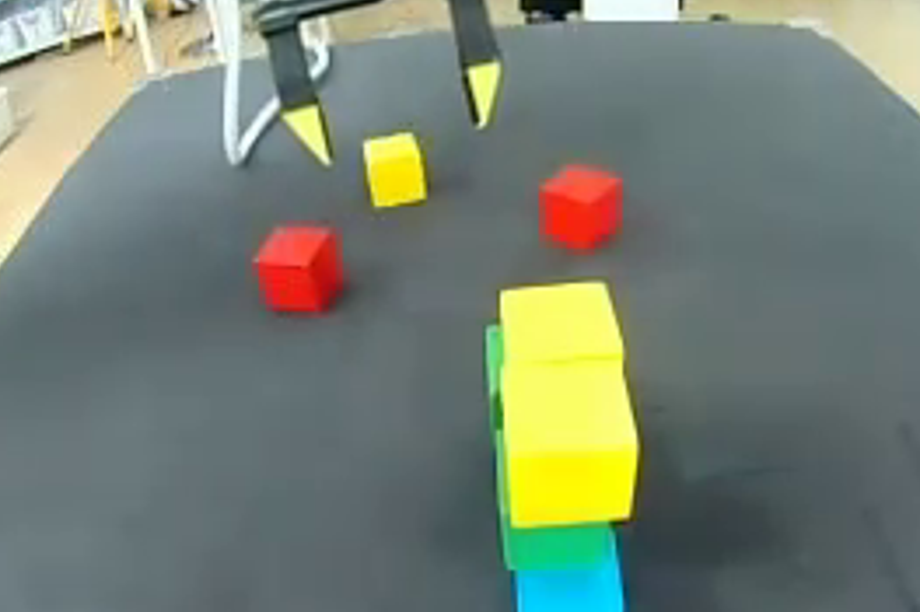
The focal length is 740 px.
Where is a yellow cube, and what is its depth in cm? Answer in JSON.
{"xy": [568, 414], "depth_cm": 17.4}
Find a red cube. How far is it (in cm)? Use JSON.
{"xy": [582, 201], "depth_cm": 35.2}
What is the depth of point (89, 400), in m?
0.305
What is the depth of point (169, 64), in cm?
286.5
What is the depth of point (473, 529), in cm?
25.6
